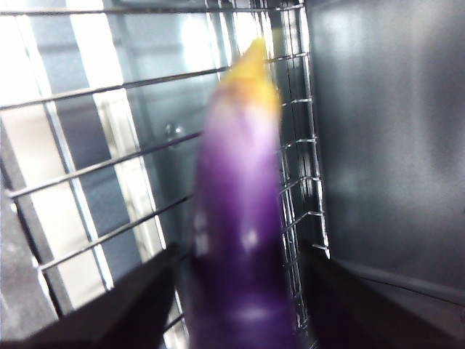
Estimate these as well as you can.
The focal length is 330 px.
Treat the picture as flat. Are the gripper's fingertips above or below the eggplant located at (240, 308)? above
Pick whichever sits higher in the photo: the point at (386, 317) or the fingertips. the fingertips
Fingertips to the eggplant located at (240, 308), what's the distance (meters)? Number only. 0.021
